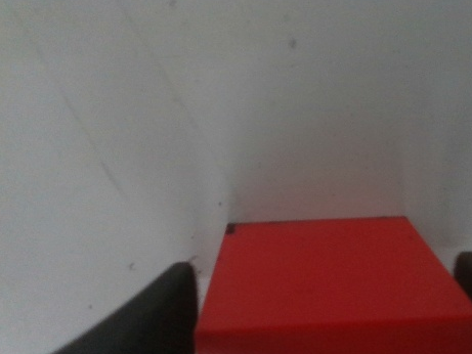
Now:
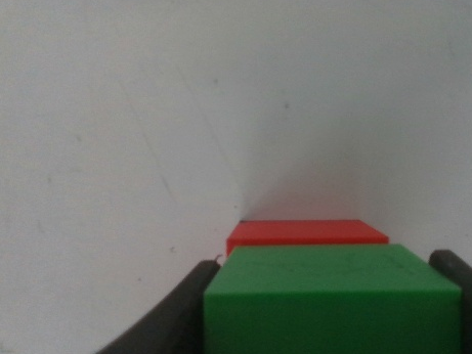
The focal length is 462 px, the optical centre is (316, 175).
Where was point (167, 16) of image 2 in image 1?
out of view
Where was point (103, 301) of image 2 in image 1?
[45, 335]
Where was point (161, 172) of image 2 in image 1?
[100, 156]
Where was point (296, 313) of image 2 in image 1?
moved
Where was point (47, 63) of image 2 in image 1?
out of view
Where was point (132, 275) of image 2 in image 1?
[79, 302]
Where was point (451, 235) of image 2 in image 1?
out of view
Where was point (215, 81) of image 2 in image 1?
[170, 4]
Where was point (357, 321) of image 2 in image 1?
moved
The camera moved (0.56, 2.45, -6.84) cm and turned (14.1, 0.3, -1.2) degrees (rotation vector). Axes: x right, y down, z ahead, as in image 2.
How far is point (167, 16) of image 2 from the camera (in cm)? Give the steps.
Same point in image 1: out of view, so can't triangulate
Depth ≈ 18.6 cm
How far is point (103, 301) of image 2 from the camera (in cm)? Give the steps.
Same point in image 1: (45, 335)
Lens distortion: small
Corrected for the turn = (45, 335) rotated by (-14.1, -0.3, 1.2) degrees = (2, 471)
Shift in y = 471 − 301 = 170 px
Pixels from centre = 471 − 175 = 296 px
Depth = (focal length × move down − pixels from centre × move ahead) / shift = (462 × 2.45 − 296 × (-6.84)) / 170 = (1131.9 − (-2024.64)) / 170 = 3156.54 / 170 = 18.6 cm
